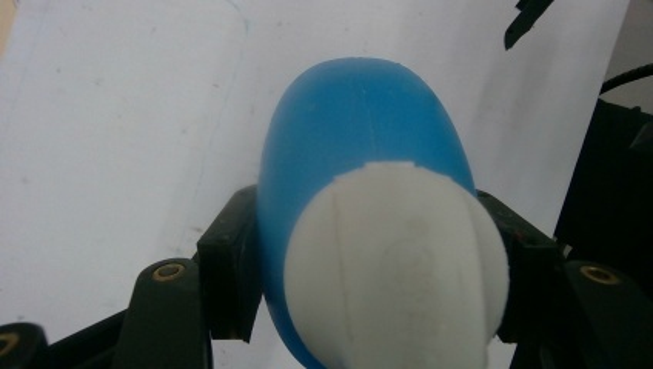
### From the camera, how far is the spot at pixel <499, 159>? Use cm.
28.2 cm

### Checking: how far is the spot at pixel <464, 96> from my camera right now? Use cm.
28.3 cm

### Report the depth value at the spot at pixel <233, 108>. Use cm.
28.8 cm

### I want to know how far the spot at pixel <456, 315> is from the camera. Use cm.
4.9 cm

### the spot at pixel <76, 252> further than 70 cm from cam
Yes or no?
No

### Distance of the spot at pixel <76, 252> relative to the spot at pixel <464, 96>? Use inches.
14.3 in

